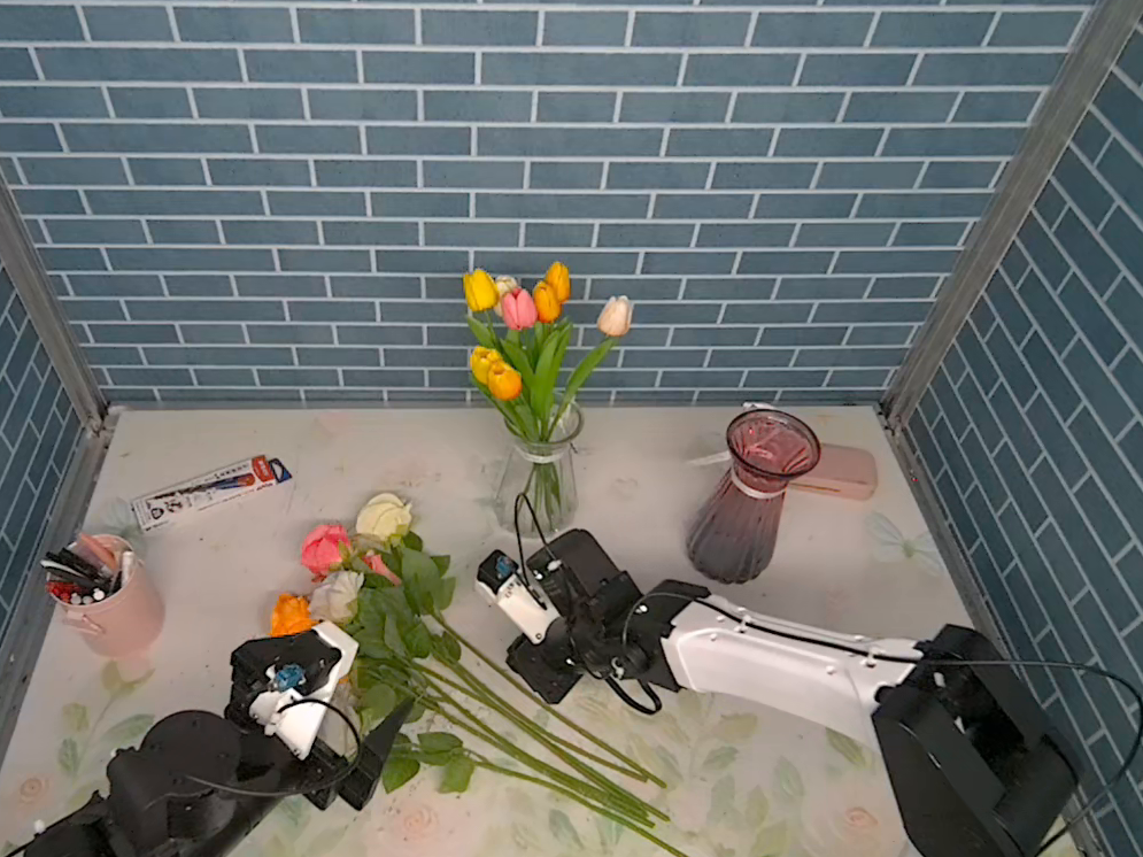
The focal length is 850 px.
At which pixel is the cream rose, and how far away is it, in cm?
(381, 512), 106.0 cm
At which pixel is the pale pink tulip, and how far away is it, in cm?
(615, 321), 93.5 cm
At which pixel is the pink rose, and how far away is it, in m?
(321, 549), 1.001 m
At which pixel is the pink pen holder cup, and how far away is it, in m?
(112, 594), 0.895 m
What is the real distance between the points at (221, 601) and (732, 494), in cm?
61.4
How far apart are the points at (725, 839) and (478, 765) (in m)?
0.26
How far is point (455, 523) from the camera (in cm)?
112.3
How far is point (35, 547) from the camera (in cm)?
112.5
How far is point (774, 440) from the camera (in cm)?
95.3
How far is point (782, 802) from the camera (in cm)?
87.9
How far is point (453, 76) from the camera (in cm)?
89.8
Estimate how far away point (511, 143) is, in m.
0.96
